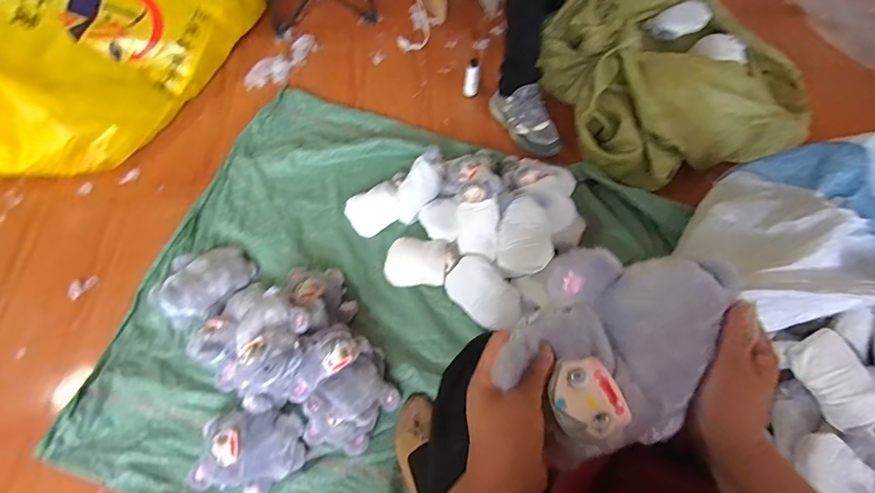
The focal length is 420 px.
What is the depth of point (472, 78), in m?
1.199
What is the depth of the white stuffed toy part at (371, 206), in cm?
104.2
